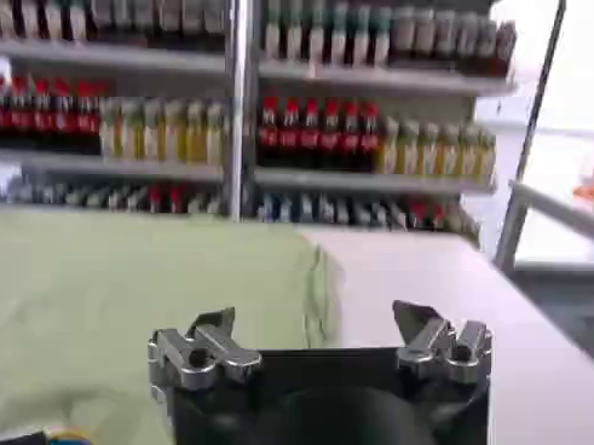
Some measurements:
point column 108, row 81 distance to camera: 1.56 m
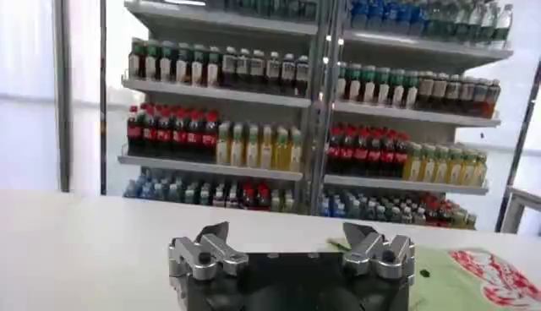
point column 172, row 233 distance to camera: 0.52 m
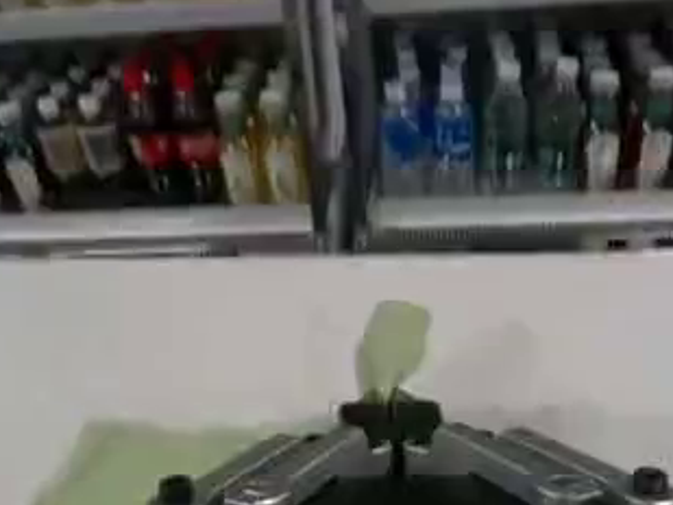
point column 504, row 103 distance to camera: 1.03 m
